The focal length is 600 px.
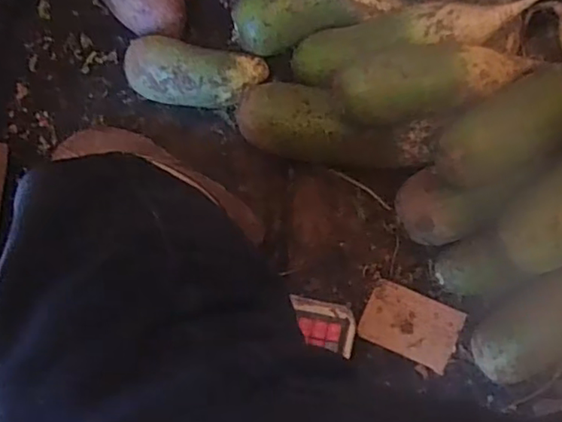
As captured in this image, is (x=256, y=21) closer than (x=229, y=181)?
Yes

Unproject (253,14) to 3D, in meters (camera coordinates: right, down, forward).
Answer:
(-0.026, -0.187, 0.577)

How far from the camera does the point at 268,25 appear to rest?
0.572 m

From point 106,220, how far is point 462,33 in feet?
1.163

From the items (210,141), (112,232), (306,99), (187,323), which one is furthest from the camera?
(210,141)

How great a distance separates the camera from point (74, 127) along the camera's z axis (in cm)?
65.7

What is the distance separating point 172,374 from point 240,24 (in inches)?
17.94

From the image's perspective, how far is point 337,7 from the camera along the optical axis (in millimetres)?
571

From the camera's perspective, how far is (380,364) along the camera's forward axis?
59.1cm

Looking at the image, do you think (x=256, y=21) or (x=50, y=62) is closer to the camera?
(x=256, y=21)

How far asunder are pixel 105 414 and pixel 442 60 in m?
0.392

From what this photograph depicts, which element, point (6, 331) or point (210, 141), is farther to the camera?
point (210, 141)

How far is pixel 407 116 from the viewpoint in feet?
1.619

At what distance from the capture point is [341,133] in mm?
549

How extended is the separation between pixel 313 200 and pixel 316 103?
11.0cm

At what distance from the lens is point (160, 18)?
610mm

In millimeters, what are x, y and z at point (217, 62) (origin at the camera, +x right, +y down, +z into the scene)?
(-61, -144, 591)

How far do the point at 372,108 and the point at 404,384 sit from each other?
27.6 cm

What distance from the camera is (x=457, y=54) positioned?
1.579 ft

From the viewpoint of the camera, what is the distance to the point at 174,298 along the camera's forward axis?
226 millimetres

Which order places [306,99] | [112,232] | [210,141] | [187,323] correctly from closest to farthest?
[187,323], [112,232], [306,99], [210,141]

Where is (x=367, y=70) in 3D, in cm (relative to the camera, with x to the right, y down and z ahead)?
(7.0, -11.3, 48.4)

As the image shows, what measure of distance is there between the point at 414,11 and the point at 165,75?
0.243 metres
